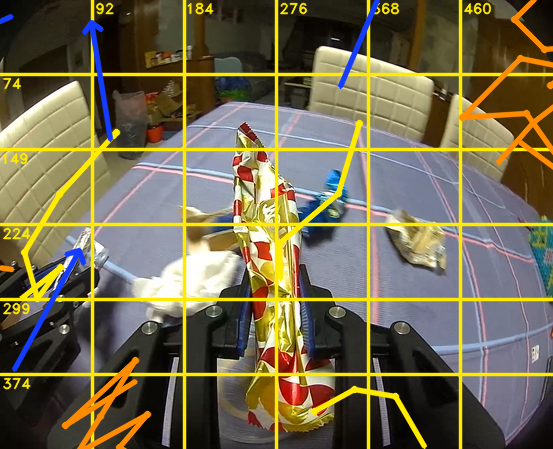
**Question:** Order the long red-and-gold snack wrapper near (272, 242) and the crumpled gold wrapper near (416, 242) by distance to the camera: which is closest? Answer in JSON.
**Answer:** {"value": "long red-and-gold snack wrapper"}

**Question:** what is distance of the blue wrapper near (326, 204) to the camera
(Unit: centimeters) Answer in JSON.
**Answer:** {"value_cm": 19.9}

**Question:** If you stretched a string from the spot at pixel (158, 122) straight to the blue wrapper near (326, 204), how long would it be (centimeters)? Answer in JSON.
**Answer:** {"value_cm": 241.5}

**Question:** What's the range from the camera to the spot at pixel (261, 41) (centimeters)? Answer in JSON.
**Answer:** {"value_cm": 418.2}

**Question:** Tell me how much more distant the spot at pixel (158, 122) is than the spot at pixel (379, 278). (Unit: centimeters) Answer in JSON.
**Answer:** {"value_cm": 171.6}

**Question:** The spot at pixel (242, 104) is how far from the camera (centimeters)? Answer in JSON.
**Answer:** {"value_cm": 52.8}

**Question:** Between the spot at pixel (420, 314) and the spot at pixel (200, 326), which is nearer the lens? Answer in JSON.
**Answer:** {"value": "spot at pixel (200, 326)"}

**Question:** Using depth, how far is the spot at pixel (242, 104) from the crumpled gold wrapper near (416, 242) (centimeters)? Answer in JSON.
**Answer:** {"value_cm": 54.6}

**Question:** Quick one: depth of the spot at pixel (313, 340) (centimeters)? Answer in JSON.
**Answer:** {"value_cm": 6.6}

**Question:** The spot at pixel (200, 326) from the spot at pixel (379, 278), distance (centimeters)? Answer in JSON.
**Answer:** {"value_cm": 17.1}

